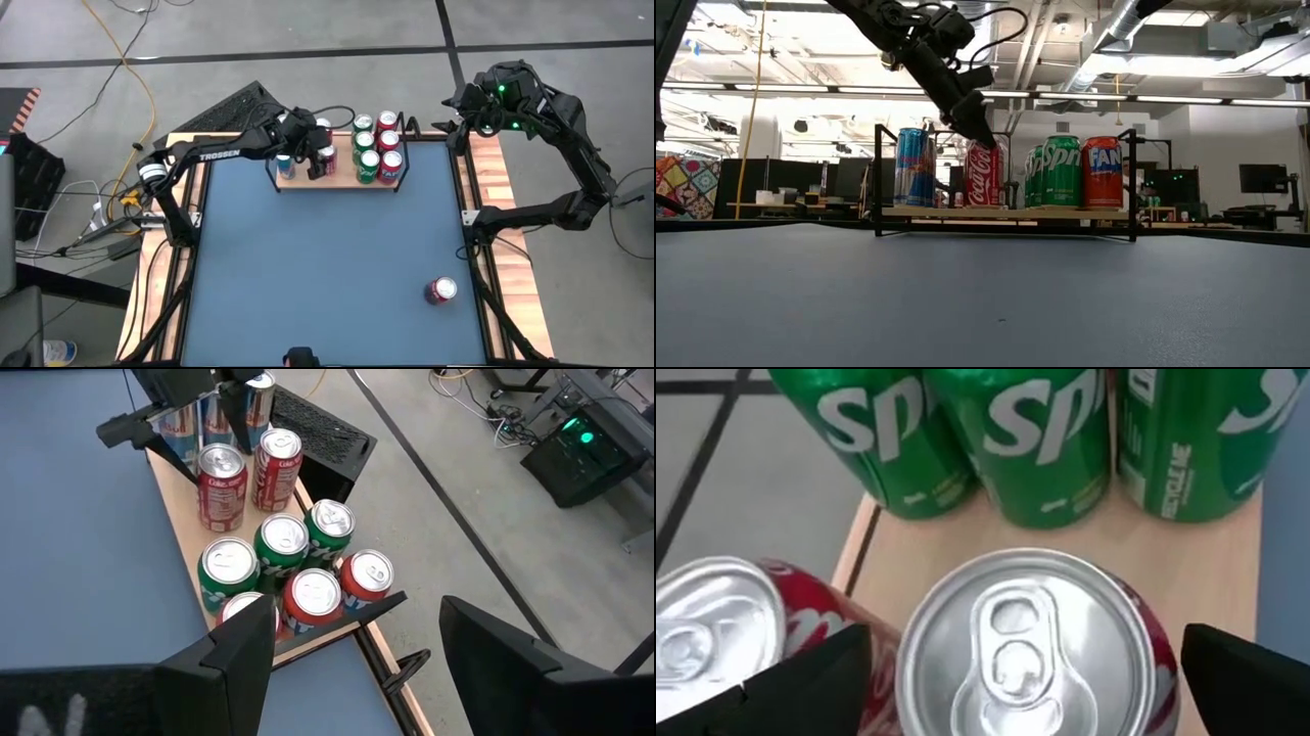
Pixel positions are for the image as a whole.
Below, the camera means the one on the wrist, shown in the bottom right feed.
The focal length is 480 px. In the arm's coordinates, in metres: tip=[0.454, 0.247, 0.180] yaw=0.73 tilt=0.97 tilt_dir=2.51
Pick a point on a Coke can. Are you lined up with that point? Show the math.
Coke can: pixel (1022, 679)
Spot straight below the gripper: (1027, 645)
Gap right in the image ~ 0.001 m
Gap up in the image ~ -0.013 m
Image right, in the arm's axes = (cos(yaw), sin(yaw)) = (cos(0.73), sin(0.73)) = (0.745, 0.667)
Image up, in the arm's axes = (-sin(yaw), cos(yaw)) = (-0.667, 0.745)
Move = gap right * image right + gap up * image up = 0.001 * (0.745, 0.667) + (-0.013) * (-0.667, 0.745) = (0.009, -0.009) m
Goal = tip + move = (0.454, 0.247) + (0.009, -0.009) = (0.463, 0.238) m
Distance to move = sqrt(0.009**2 + (-0.009)**2) = 0.013 m
Lined up (within 0.02 m)? 0.013 < 0.02, so yes
